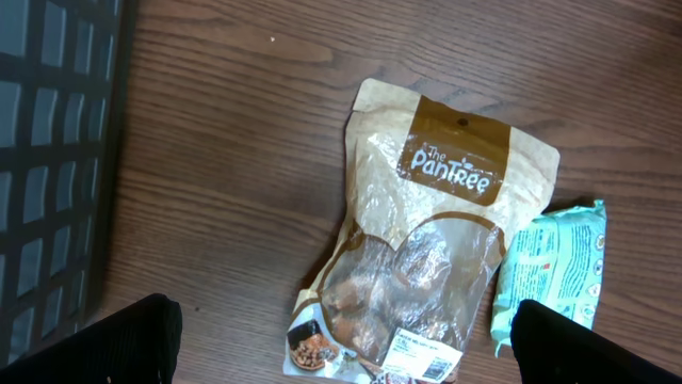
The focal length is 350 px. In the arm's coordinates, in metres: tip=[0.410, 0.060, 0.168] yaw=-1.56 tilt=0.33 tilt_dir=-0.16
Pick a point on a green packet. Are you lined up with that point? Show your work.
Green packet: pixel (552, 265)
Going straight down, the gripper lands at: (327, 207)
Offset right in the image ~ 0.166 m
Offset up in the image ~ -0.040 m
Image right, in the arm's axes = (cos(yaw), sin(yaw)) = (cos(-1.56), sin(-1.56)) = (0.011, -1.000)
Image up, in the arm's axes = (-sin(yaw), cos(yaw)) = (1.000, 0.011)
Move = offset right * image right + offset up * image up = 0.166 * (0.011, -1.000) + (-0.040) * (1.000, 0.011) = (-0.038, -0.166) m
New position = tip + move = (0.410, 0.060) + (-0.038, -0.166) = (0.372, -0.106) m
Length of the move = sqrt((-0.038)**2 + (-0.166)**2) = 0.170 m
Lined up (within 0.02 m)? 0.170 >= 0.02, so no
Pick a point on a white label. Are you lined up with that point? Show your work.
White label: pixel (422, 358)
Going straight down, the gripper lands at: (327, 207)
Offset right in the image ~ 0.068 m
Offset up in the image ~ -0.106 m
Image right, in the arm's axes = (cos(yaw), sin(yaw)) = (cos(-1.56), sin(-1.56)) = (0.011, -1.000)
Image up, in the arm's axes = (-sin(yaw), cos(yaw)) = (1.000, 0.011)
Move = offset right * image right + offset up * image up = 0.068 * (0.011, -1.000) + (-0.106) * (1.000, 0.011) = (-0.105, -0.069) m
New position = tip + move = (0.410, 0.060) + (-0.105, -0.069) = (0.305, -0.009) m
Length of the move = sqrt((-0.105)**2 + (-0.069)**2) = 0.126 m
Lined up (within 0.02 m)? 0.126 >= 0.02, so no
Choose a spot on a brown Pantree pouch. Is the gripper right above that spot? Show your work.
Brown Pantree pouch: pixel (451, 175)
Going straight down, the gripper lands at: (327, 207)
Offset right in the image ~ 0.083 m
Offset up in the image ~ 0.027 m
Image right, in the arm's axes = (cos(yaw), sin(yaw)) = (cos(-1.56), sin(-1.56)) = (0.011, -1.000)
Image up, in the arm's axes = (-sin(yaw), cos(yaw)) = (1.000, 0.011)
Move = offset right * image right + offset up * image up = 0.083 * (0.011, -1.000) + 0.027 * (1.000, 0.011) = (0.028, -0.083) m
New position = tip + move = (0.410, 0.060) + (0.028, -0.083) = (0.438, -0.023) m
Length of the move = sqrt(0.028**2 + (-0.083)**2) = 0.088 m
Lined up (within 0.02 m)? 0.088 >= 0.02, so no
